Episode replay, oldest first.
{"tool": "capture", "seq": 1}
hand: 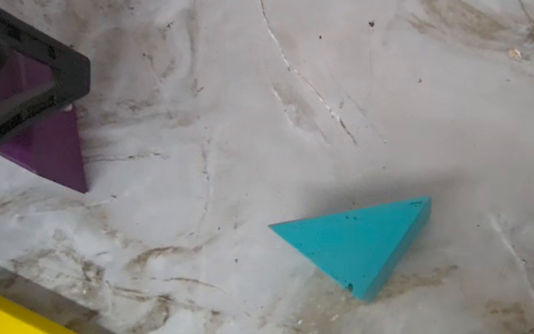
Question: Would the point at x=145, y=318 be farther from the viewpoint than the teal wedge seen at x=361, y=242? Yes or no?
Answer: yes

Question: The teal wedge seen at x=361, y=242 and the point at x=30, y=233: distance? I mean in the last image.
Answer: 154mm

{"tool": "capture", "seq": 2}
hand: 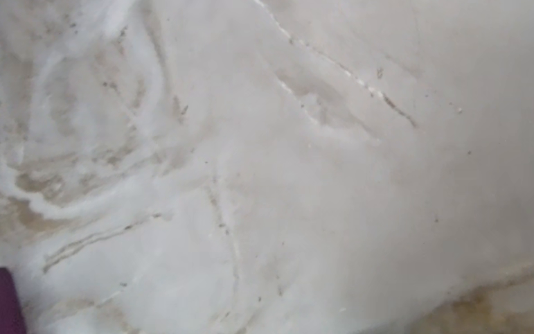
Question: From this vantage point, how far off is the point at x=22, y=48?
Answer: 204mm

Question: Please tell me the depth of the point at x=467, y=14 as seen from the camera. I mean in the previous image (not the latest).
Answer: 194mm

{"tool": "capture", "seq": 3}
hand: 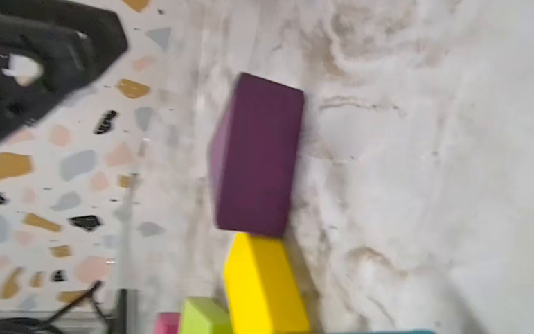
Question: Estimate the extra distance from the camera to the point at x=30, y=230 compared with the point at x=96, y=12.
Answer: 599mm

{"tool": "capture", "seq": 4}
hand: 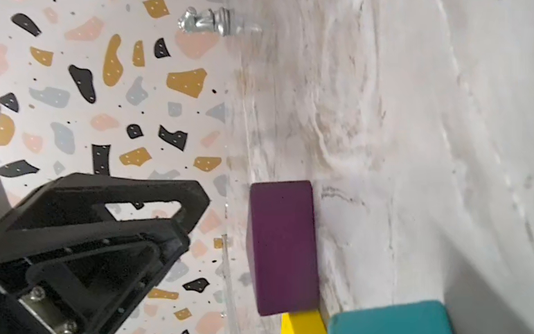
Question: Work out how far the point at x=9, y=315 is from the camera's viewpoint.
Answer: 235mm

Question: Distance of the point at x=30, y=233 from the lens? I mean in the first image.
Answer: 234mm

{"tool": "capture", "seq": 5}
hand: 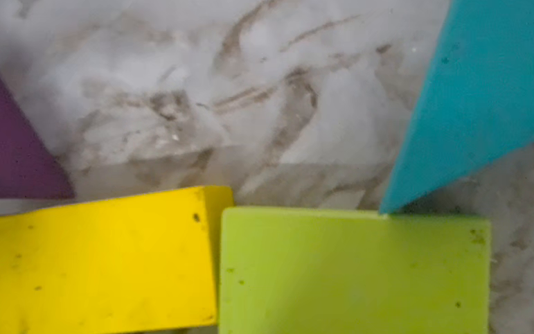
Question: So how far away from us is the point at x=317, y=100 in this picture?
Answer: 119mm

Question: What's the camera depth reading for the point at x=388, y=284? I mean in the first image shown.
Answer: 172mm

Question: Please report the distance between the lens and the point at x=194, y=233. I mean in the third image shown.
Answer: 341mm

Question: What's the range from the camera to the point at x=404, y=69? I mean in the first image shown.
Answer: 197mm

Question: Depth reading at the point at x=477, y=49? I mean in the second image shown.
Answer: 115mm

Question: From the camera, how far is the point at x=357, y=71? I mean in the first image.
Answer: 204mm

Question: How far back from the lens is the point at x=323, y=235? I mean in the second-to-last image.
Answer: 208mm

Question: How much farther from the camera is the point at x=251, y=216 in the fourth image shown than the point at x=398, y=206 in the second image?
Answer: 96mm

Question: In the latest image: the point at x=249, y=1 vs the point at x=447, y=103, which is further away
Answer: the point at x=249, y=1

